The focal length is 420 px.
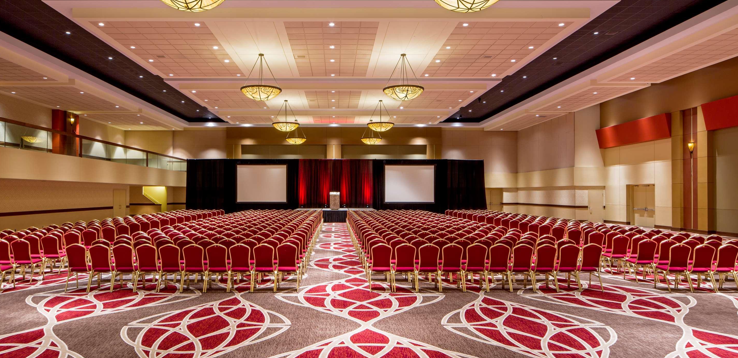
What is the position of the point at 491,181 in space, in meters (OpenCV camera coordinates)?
(7.73, 0.19, 27.62)

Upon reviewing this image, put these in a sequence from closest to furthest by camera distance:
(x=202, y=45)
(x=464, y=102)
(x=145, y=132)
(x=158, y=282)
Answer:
(x=158, y=282)
(x=202, y=45)
(x=464, y=102)
(x=145, y=132)

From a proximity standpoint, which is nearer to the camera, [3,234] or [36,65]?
[3,234]

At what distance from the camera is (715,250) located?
718 centimetres

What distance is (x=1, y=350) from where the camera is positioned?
3741 mm

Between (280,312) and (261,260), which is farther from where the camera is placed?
(261,260)

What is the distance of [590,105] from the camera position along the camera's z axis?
2009cm

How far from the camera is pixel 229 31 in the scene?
9.92 meters

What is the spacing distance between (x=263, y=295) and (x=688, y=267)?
673 cm

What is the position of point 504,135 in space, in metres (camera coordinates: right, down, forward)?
(8.62, -2.81, 27.87)

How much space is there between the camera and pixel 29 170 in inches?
445

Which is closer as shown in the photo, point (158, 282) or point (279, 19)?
point (158, 282)

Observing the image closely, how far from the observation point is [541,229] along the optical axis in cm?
1099

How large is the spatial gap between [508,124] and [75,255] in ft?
72.0

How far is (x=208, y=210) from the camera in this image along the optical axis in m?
23.8

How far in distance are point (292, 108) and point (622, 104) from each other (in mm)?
15015

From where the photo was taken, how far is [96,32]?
956cm

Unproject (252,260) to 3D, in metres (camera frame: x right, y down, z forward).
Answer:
(-2.02, 1.40, 6.98)

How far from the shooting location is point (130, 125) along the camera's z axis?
22.3 m

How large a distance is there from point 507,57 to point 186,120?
785 inches

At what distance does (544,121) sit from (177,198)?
22.1 metres

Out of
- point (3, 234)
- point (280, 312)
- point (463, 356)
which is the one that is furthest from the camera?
point (3, 234)

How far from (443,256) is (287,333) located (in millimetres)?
3185
